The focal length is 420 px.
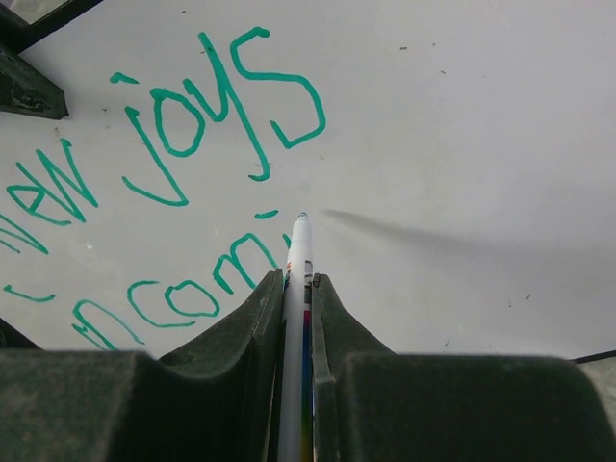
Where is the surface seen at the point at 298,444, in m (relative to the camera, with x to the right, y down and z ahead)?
(-0.002, 0.042, 0.082)

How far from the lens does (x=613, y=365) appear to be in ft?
0.91

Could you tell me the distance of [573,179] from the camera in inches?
7.46

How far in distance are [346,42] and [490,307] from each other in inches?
6.70

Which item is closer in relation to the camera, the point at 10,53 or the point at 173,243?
the point at 10,53

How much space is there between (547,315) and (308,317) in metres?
0.19

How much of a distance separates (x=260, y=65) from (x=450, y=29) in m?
0.07

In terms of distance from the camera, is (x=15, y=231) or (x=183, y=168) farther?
(x=15, y=231)

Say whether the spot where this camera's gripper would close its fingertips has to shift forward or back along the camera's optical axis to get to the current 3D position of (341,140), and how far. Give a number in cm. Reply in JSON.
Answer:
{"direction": "forward", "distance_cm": 3.6}

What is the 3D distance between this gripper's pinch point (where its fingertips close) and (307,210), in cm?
6.6

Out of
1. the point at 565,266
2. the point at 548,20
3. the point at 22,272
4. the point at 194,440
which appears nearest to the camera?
the point at 194,440

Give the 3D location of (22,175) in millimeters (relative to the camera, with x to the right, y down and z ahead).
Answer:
(-140, -27, 206)

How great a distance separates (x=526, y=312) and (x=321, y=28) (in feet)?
0.64

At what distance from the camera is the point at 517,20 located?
15.1 centimetres

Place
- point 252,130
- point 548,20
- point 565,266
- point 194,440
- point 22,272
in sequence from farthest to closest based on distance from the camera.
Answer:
point 22,272 > point 565,266 > point 252,130 > point 548,20 > point 194,440

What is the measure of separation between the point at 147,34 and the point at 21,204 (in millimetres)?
119

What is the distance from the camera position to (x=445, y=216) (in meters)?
0.21

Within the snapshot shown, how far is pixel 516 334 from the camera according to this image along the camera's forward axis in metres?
0.25

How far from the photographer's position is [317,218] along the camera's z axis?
8.31 inches

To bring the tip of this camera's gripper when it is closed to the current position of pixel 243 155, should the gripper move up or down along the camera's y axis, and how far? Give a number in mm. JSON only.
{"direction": "up", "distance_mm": 53}

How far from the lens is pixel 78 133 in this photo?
0.625ft

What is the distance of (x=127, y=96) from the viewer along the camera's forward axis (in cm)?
17.8

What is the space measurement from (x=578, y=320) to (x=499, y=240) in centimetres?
8.6

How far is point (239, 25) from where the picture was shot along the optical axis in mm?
159

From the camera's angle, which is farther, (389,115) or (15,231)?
(15,231)

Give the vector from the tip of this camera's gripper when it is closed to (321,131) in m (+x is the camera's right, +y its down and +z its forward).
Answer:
(0.009, -0.062, 0.034)

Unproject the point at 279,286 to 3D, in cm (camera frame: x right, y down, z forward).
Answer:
(-0.9, 1.8, 13.3)
